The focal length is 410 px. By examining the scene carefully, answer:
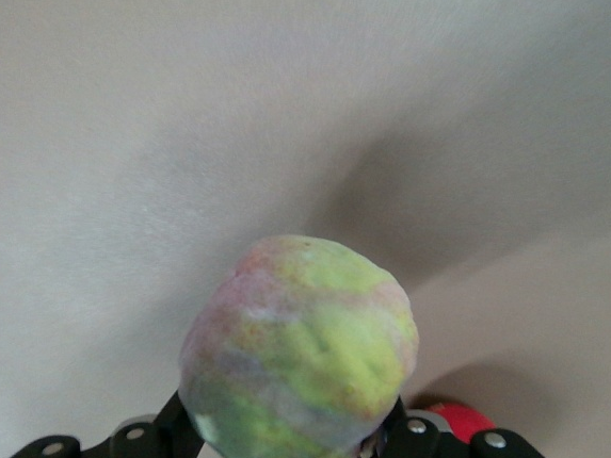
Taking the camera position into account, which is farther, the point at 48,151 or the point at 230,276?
the point at 48,151

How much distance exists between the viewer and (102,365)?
0.251 metres

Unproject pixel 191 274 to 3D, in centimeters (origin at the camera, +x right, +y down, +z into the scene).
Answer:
(-6.0, 2.4, 21.8)

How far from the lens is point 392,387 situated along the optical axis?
118 mm

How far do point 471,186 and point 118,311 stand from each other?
198mm

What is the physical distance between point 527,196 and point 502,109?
4.1cm

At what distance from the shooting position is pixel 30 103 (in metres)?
0.194

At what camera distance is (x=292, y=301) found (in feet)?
0.393

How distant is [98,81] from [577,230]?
0.226 m

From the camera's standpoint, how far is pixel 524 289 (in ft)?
0.645

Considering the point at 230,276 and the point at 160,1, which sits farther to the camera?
the point at 160,1

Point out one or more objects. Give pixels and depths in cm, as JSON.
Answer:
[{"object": "yellow-green fruit", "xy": [299, 361], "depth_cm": 11.1}]

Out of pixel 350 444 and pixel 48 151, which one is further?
pixel 48 151

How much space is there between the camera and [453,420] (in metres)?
0.201

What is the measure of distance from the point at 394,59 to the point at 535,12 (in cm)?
5.5

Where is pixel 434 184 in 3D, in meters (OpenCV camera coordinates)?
(0.058, -0.020, 0.184)

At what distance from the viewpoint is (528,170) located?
17.6cm

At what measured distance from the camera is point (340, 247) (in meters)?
0.139
